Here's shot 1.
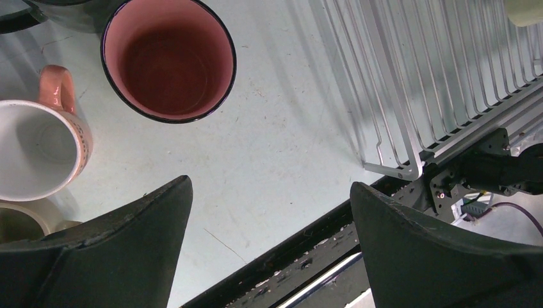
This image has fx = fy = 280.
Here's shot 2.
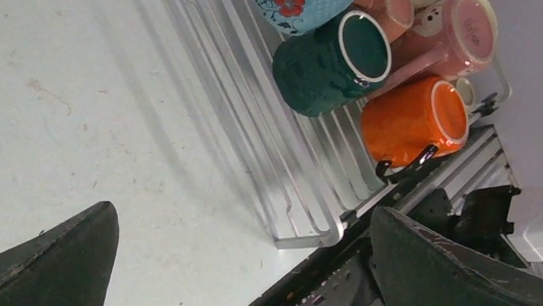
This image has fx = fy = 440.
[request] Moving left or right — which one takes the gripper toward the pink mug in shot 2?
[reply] Right.
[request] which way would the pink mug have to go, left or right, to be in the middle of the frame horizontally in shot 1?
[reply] Right.
